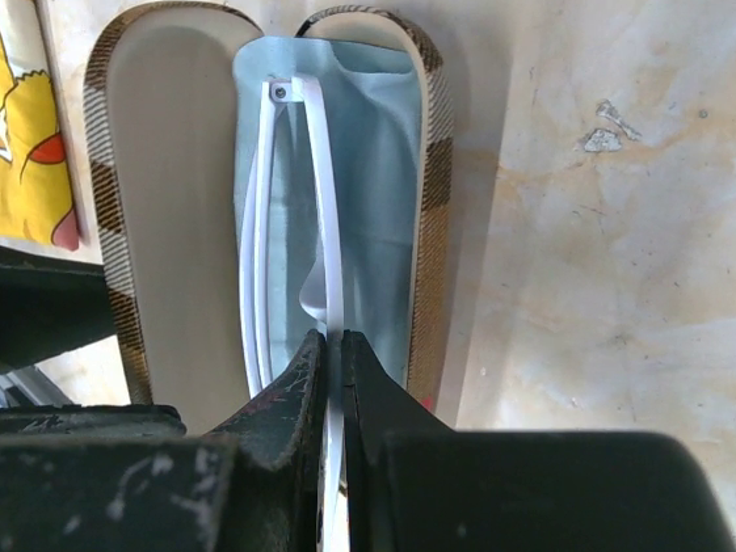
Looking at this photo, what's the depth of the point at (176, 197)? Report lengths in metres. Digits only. 0.129
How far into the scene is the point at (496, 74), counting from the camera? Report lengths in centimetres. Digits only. 13.3
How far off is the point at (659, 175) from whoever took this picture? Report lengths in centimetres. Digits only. 11.6
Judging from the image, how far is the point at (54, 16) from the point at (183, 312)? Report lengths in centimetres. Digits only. 22.6
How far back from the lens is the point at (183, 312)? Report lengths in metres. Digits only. 0.140
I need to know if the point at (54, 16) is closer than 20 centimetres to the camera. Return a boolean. False
